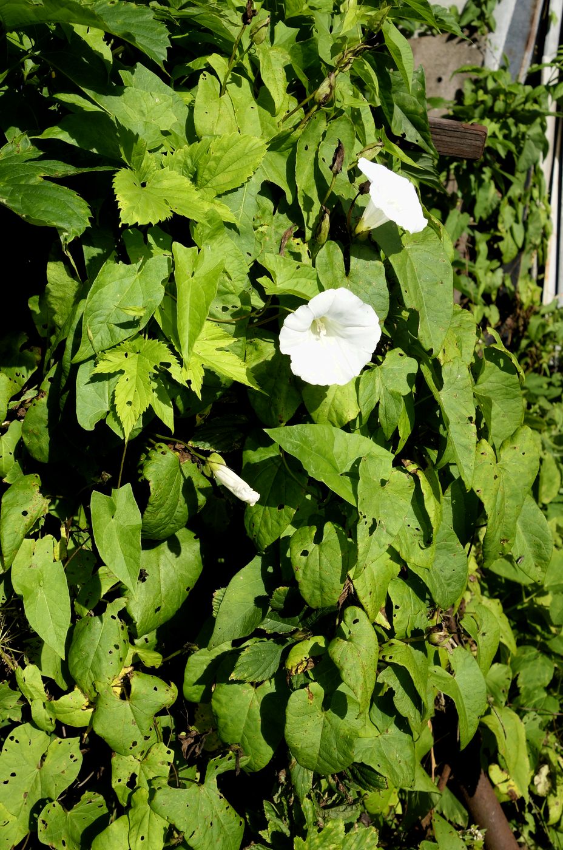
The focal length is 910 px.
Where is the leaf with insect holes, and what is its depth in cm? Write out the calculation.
Location: (138, 378)
Edges: (125, 439), (141, 337)
Apparent size = sqrt((141 - 125)**2 + (439 - 337)**2) = 103 px
True size ~ 5.9 cm
Distance = focal length * true size / apparent size = 910 * 5.9 / 103 = 52.1 cm
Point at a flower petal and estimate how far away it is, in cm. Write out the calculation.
Location: (330, 337)
Edges: (291, 369), (369, 306)
Apparent size = sqrt((369 - 291)**2 + (369 - 306)**2) = 100 px
True size ~ 6.1 cm
Distance = focal length * true size / apparent size = 910 * 6.1 / 100 = 55.5 cm
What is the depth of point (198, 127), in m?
0.581
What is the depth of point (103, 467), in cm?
59.6
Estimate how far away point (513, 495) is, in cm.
65.9
